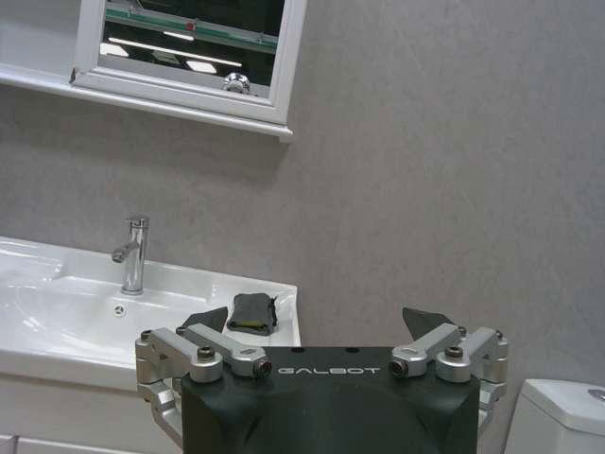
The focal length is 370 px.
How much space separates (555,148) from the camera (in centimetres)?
82.1

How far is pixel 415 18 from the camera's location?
2.547 feet

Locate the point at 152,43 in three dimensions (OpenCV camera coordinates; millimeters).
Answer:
(-282, -361, 722)

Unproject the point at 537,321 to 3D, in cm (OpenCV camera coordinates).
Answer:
(57.3, 22.2, 87.1)

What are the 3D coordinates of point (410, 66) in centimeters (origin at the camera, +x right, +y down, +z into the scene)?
(24.4, -34.5, 78.7)

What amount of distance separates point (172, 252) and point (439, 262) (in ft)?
1.974

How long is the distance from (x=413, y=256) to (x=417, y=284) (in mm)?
66

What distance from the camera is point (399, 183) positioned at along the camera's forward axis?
0.818m

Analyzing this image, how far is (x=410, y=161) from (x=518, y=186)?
255mm

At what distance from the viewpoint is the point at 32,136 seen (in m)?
0.770

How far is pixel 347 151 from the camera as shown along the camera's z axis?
807 mm

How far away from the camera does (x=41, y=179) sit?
78.2 centimetres

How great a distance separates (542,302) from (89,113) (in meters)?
1.100

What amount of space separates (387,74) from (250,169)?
35.8cm

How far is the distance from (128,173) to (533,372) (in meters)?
1.055

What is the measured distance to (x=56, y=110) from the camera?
768 millimetres

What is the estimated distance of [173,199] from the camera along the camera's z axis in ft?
2.642

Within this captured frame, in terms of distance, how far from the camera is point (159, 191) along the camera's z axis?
2.629 feet
